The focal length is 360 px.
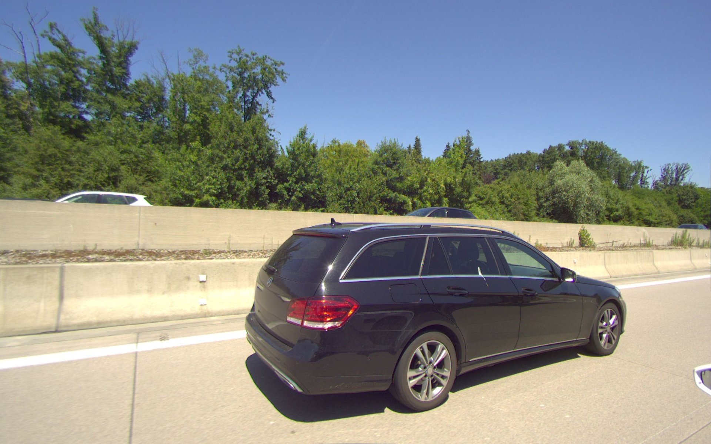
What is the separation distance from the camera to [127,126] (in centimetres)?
2818

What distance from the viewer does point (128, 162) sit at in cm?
2747

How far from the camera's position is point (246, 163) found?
29.6 m

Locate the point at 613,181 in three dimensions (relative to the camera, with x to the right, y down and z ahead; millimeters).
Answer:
(50125, -8149, 71755)

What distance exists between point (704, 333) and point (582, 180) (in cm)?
5232

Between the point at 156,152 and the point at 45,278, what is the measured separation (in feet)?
96.7

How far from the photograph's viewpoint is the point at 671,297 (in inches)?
324

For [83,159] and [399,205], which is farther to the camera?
[399,205]

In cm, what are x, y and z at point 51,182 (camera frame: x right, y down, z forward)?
(-1969, -258, 2339)

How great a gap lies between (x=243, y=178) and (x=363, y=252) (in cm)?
2906

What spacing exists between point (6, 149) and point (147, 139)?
938 centimetres

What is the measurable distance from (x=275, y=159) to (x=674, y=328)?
2969 cm

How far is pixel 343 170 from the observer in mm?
35425

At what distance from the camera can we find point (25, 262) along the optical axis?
507 cm

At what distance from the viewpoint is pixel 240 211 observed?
8.39m

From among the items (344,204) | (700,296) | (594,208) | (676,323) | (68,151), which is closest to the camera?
(676,323)

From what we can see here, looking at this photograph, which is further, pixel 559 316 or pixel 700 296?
pixel 700 296

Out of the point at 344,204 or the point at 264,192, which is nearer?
the point at 264,192

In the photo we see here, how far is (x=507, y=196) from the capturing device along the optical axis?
4597 cm

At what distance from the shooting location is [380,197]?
36776 mm

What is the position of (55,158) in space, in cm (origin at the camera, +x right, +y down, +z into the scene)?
(-1942, -405, 2341)

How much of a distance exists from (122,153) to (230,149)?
777cm

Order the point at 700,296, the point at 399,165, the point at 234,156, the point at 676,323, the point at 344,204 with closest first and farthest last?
1. the point at 676,323
2. the point at 700,296
3. the point at 234,156
4. the point at 344,204
5. the point at 399,165
